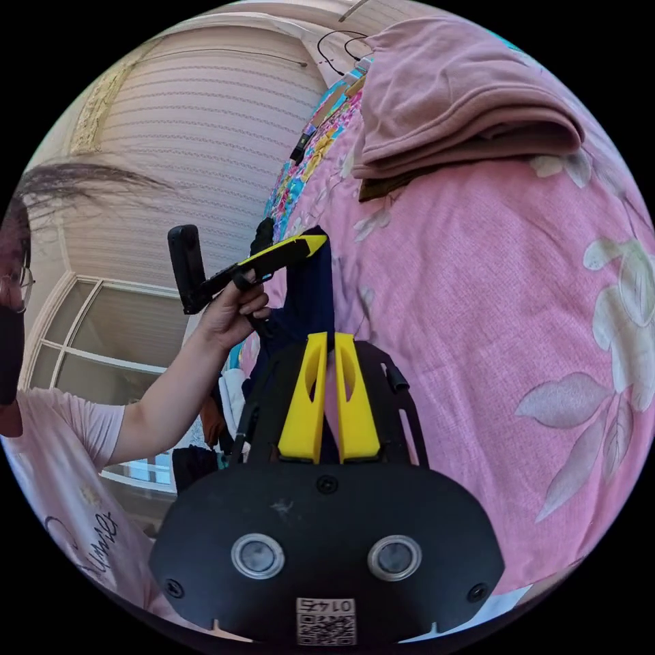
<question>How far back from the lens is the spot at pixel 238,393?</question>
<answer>The spot at pixel 238,393 lies at roughly 69.4 cm from the camera.</answer>
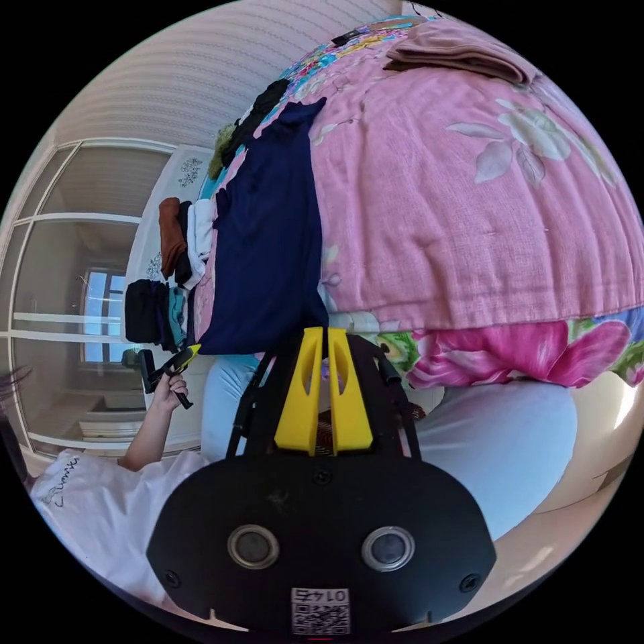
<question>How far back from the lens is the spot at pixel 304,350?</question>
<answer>The spot at pixel 304,350 lies at roughly 9.9 cm from the camera.</answer>
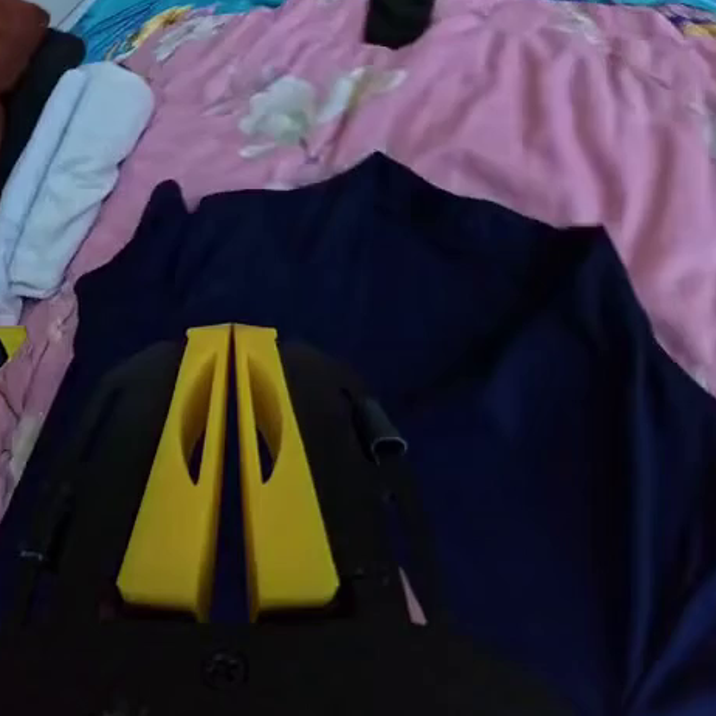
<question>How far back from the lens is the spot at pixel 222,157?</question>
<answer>The spot at pixel 222,157 lies at roughly 35.9 cm from the camera.</answer>
